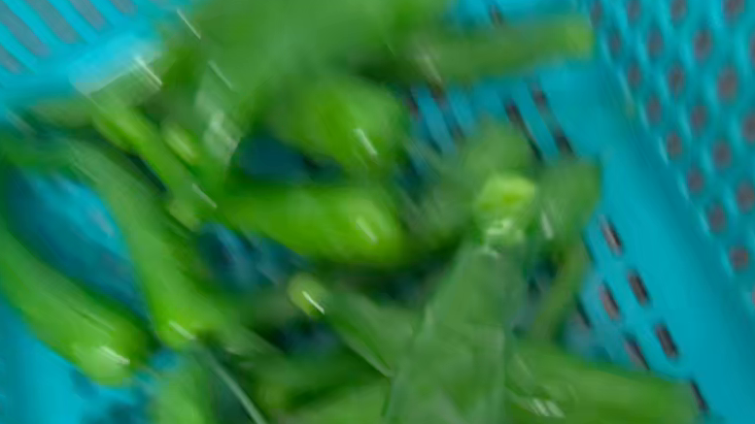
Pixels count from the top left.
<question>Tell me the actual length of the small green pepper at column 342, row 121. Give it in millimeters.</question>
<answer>I make the small green pepper at column 342, row 121 about 38 millimeters.</answer>
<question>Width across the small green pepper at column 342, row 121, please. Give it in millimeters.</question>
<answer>About 24 millimeters.</answer>
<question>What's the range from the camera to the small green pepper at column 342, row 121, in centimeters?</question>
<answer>It's roughly 18 centimeters from the lens.</answer>
